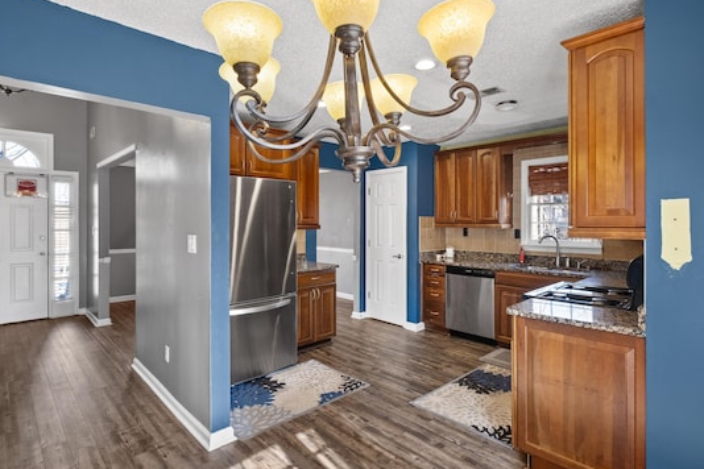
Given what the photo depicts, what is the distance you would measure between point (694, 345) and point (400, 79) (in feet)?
5.44

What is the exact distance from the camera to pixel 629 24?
1.81 metres

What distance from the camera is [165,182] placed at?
2.98 metres

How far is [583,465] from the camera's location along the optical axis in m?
1.94

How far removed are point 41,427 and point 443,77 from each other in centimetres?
367

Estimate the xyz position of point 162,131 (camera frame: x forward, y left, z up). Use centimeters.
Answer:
(301, 146, 80)

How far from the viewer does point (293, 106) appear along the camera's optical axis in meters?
3.46

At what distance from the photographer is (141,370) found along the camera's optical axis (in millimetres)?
3537

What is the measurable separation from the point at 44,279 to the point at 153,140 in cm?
405

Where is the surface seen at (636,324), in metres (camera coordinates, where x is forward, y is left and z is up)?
(1.82, -1.35, -0.43)

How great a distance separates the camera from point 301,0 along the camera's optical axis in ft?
5.84

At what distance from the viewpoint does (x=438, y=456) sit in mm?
2301

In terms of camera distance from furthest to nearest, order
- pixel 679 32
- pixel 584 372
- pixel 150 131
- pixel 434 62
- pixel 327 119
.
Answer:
pixel 327 119, pixel 150 131, pixel 434 62, pixel 584 372, pixel 679 32

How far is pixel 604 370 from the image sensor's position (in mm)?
1874

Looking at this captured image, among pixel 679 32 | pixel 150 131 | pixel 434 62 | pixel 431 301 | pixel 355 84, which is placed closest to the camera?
pixel 355 84

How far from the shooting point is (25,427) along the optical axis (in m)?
2.66

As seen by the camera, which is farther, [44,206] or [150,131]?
[44,206]

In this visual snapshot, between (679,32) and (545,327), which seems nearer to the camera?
(679,32)

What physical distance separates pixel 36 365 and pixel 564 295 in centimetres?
476

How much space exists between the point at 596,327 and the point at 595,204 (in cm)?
61

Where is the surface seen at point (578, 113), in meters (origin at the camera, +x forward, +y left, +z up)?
(1.99, -1.17, 0.63)

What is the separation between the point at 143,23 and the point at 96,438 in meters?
2.53
